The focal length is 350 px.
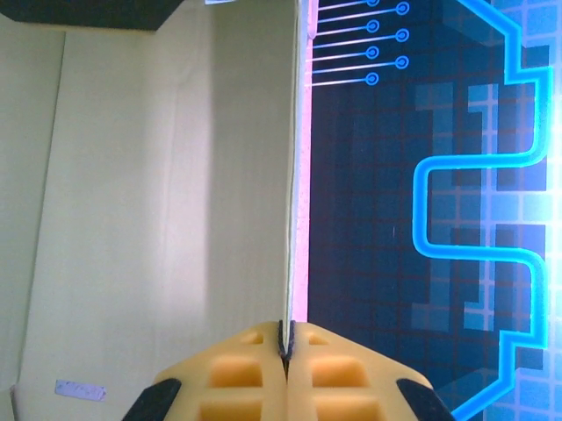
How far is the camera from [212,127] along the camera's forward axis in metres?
0.19

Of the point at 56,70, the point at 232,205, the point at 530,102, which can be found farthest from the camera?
the point at 530,102

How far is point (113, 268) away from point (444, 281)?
1.307ft

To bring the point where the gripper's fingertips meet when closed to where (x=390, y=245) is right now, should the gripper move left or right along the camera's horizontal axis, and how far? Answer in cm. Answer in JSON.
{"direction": "right", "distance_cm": 14.4}

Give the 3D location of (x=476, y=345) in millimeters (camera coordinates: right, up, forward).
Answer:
(245, -166, 430)

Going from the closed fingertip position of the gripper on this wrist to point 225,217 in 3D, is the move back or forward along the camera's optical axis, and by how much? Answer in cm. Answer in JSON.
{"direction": "forward", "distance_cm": 8.5}

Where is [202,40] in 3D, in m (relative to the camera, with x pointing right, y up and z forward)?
(-0.045, 0.097, 0.190)

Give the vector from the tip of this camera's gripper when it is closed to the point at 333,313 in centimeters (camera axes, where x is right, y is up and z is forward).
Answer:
(7.1, -10.7, 39.5)

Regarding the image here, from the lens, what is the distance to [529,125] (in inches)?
16.26

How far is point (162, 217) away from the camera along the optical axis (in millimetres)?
193

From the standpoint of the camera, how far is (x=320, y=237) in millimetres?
494

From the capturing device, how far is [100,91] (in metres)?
0.20

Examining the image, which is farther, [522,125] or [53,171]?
[522,125]

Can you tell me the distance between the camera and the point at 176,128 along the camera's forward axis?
0.644 feet

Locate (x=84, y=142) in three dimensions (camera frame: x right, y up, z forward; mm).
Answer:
(-116, 42, 199)

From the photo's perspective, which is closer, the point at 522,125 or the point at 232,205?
the point at 232,205

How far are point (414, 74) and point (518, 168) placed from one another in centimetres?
17.7

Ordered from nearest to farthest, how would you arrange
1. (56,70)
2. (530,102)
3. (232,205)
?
1. (232,205)
2. (56,70)
3. (530,102)

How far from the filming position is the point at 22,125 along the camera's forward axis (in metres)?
0.19

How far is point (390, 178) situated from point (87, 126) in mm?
371

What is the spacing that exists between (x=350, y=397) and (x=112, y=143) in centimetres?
19.1

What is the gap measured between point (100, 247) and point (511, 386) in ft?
1.59

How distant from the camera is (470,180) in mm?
434

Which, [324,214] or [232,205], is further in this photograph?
[324,214]

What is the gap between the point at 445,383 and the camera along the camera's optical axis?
441 mm

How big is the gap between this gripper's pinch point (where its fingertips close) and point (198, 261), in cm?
10.0

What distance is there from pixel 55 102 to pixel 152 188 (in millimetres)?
82
